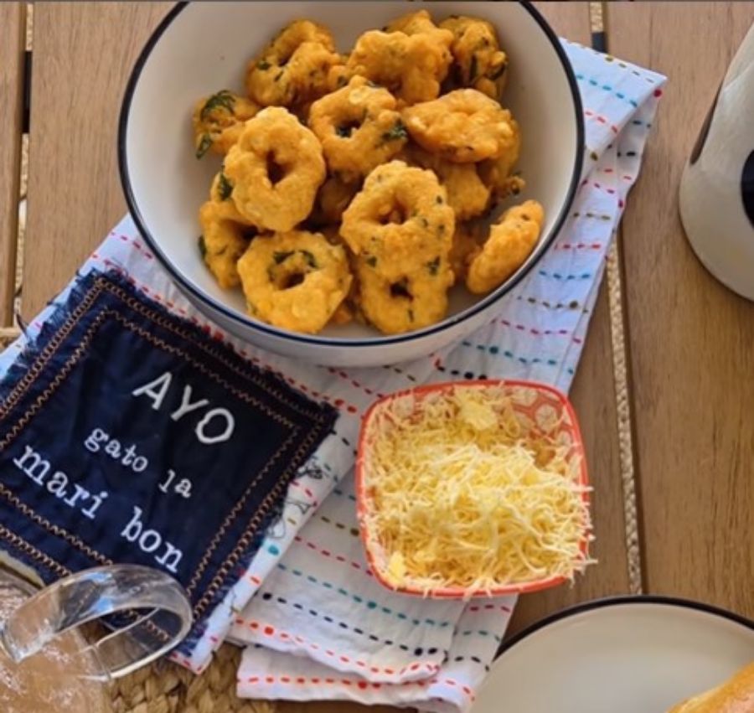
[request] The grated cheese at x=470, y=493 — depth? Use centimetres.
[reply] Along the camera's viewing axis, the grated cheese at x=470, y=493 is 86.3 centimetres out.
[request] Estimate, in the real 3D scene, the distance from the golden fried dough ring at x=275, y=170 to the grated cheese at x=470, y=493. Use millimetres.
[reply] The Euclidean distance from the golden fried dough ring at x=275, y=170 to the grated cheese at x=470, y=493 measures 167 millimetres.
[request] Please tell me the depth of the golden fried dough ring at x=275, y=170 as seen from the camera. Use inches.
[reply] The distance from the camera to the golden fried dough ring at x=275, y=170 is 34.4 inches.
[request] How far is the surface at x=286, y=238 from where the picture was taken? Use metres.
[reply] From the viewpoint of this photo, the surface at x=286, y=238 is 0.871 metres away.
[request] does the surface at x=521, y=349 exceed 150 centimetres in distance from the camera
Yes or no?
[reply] no
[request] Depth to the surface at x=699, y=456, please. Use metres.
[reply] The camera sees the surface at x=699, y=456 at a depth of 0.917 metres.
